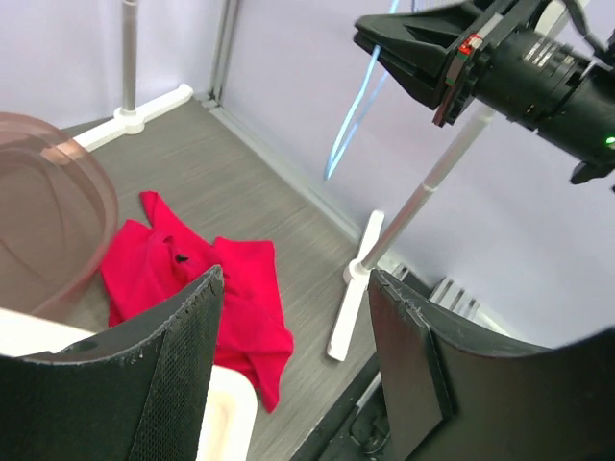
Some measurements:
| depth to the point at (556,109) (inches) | 10.2 |
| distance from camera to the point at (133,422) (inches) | 2.7 |
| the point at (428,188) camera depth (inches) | 21.4 |
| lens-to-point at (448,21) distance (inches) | 11.2 |
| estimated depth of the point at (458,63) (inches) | 10.2 |
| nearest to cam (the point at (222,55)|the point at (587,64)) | point at (587,64) |
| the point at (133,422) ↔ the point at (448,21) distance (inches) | 12.7 |
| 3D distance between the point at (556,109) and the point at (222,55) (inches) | 32.1 |
